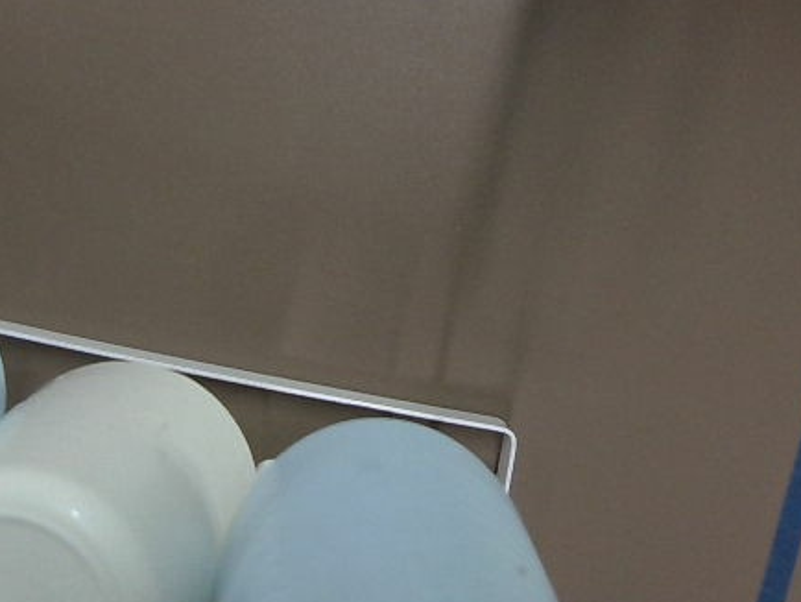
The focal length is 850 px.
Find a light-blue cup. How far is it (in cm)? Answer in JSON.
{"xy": [377, 527], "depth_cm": 15.3}
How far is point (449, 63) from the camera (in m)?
0.315
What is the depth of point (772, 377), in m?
0.311
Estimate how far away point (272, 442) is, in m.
0.312
